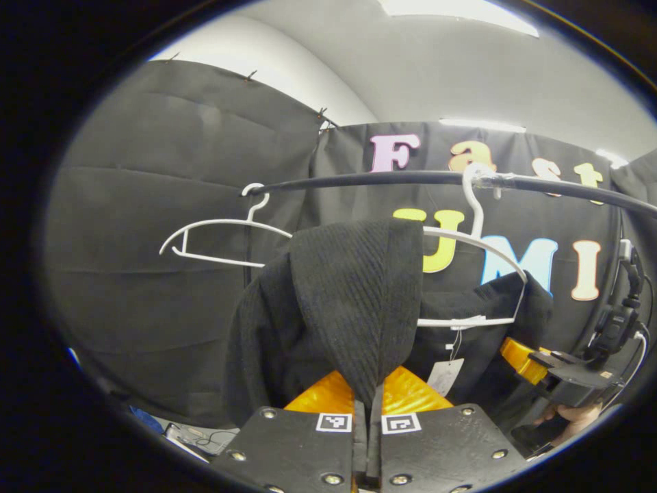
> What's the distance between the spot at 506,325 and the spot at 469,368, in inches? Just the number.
3.7
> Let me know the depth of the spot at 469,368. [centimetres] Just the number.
22.5
